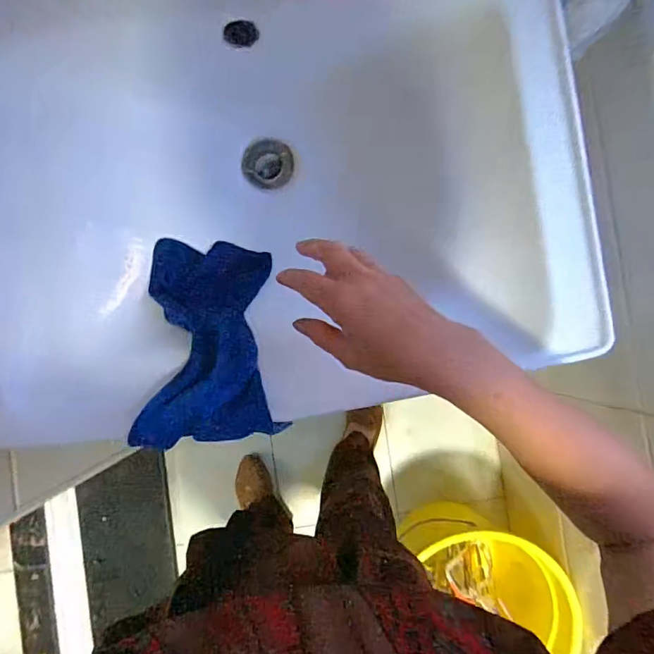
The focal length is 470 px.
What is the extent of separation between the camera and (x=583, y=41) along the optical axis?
1.650ft

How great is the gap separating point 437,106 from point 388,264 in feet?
0.51

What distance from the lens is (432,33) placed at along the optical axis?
43.8 centimetres

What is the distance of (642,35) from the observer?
1.915 feet

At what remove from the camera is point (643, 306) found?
634 millimetres

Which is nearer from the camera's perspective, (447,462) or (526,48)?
(526,48)

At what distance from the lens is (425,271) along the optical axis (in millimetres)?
466

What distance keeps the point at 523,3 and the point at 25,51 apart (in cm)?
44.9

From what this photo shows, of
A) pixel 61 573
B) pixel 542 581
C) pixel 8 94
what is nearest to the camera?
pixel 8 94

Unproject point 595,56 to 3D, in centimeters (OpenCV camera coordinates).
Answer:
(36.0, -36.3, 63.6)

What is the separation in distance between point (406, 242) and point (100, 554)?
1.18 meters

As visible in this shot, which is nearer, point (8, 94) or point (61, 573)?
point (8, 94)

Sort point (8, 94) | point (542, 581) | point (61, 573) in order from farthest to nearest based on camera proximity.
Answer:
1. point (61, 573)
2. point (542, 581)
3. point (8, 94)

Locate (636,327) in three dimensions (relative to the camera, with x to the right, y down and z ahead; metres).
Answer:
(0.423, 0.000, 0.651)

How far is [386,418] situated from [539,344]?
0.87 m

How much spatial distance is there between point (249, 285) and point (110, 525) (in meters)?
1.00

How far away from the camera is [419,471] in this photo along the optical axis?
1.24 meters

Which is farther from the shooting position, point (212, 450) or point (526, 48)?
point (212, 450)

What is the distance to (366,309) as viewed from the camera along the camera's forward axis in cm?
33.1

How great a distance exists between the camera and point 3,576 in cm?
131.9

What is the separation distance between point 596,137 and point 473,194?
364 millimetres

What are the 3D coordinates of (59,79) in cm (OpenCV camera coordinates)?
(-24.5, -22.6, 43.5)

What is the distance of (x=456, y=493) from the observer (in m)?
1.21
